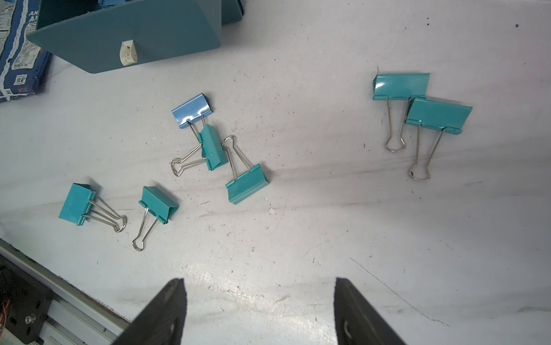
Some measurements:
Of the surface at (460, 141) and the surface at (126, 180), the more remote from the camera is the surface at (126, 180).
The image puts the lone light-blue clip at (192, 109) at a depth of 0.30 metres.
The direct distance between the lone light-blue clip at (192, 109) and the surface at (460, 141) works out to 0.32 metres.
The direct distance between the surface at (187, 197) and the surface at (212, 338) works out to 0.16 metres.
